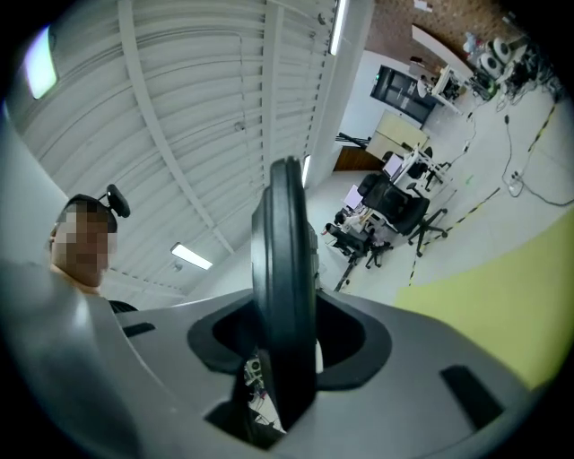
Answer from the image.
depth order the spot at (282, 121) vs the spot at (221, 220) - farther = the spot at (221, 220)
straight-line distance the spot at (221, 220) to the spot at (198, 245) = 0.71 m
distance camera to the spot at (396, 121) = 3.10 m
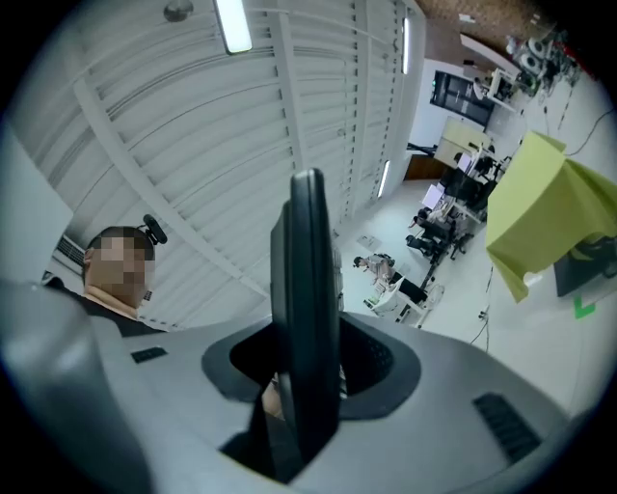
depth order the spot at (348, 212) vs the spot at (408, 309) - farther = the spot at (348, 212)
straight-line distance the spot at (395, 137) to the spot at (284, 198) = 3.88 m
distance camera to the spot at (405, 319) = 2.73 m
